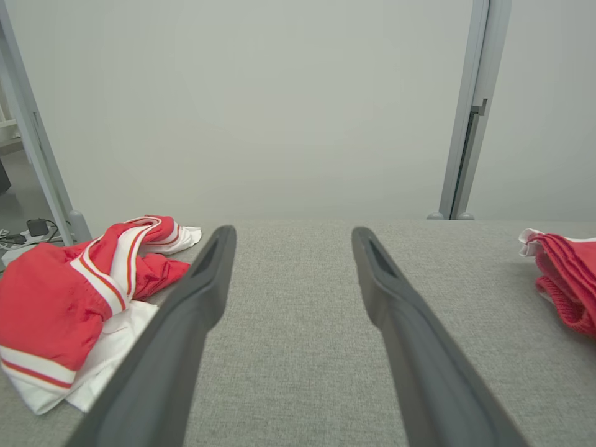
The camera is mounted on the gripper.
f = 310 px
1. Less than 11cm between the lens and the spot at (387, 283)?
yes
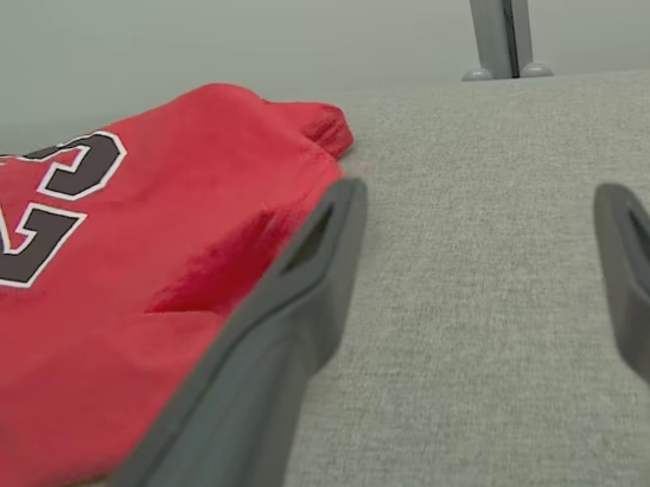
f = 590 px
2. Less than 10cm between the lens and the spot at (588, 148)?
no
